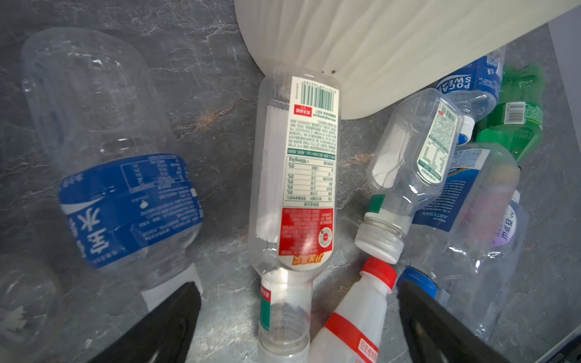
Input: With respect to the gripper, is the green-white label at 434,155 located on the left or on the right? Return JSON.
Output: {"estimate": "right"}
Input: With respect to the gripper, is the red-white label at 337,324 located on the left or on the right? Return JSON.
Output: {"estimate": "right"}
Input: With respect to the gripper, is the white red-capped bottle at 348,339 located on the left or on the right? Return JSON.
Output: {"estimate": "right"}
